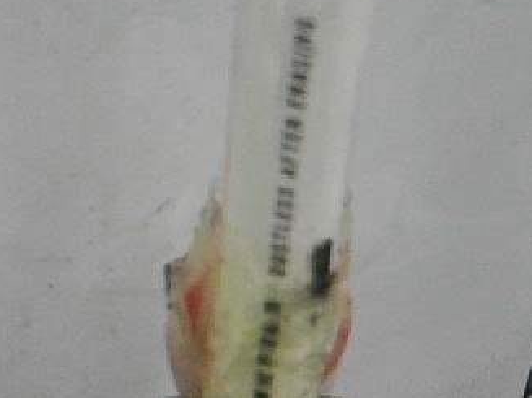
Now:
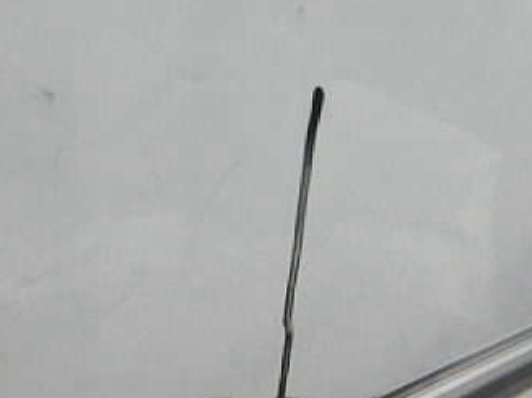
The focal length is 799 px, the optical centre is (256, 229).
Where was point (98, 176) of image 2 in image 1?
[365, 108]
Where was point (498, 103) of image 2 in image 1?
out of view
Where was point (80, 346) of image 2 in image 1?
hidden
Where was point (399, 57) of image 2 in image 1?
out of view
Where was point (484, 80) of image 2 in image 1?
out of view
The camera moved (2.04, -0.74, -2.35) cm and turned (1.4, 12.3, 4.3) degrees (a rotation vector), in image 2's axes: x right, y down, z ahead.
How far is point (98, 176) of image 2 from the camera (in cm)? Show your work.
Match in image 1: (365, 108)
Lens distortion: small
Without the rotation = (365, 108) rotated by (-1.4, -12.3, -4.3) degrees = (184, 127)
Parallax in x = 184 - 98 = 86 px
Pixels from centre = 184 - 256 = -72 px
Depth = (focal length * move right - pixels from centre * move ahead) / parallax = (799 * 2.04 - (-72) * (-2.35)) / 86 = (1629.96 - 169.2) / 86 = 1460.76 / 86 = 17.0 cm
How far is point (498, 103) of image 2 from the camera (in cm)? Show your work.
Match in image 1: out of view, so can't triangulate
Estimated depth: about 26.5 cm
